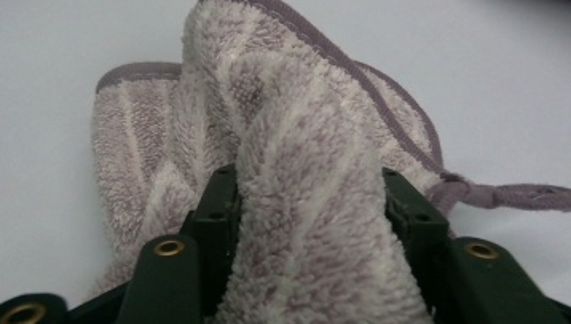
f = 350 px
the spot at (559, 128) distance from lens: 0.157 m
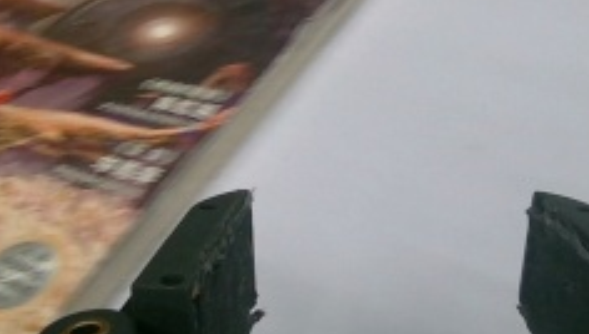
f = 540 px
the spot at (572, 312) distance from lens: 0.080 m
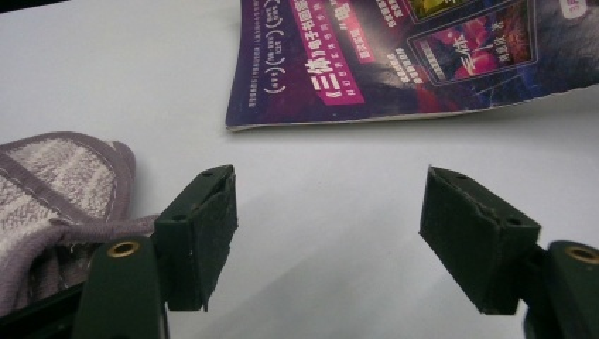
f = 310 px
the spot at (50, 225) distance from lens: 0.098 m
